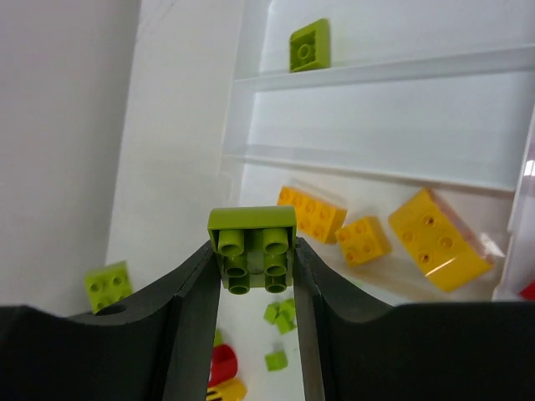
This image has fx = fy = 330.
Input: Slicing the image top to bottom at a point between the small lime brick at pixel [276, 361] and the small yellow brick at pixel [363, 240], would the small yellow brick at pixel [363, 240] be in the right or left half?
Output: right
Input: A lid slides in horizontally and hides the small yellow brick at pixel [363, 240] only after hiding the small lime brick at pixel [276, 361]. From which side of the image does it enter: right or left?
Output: left
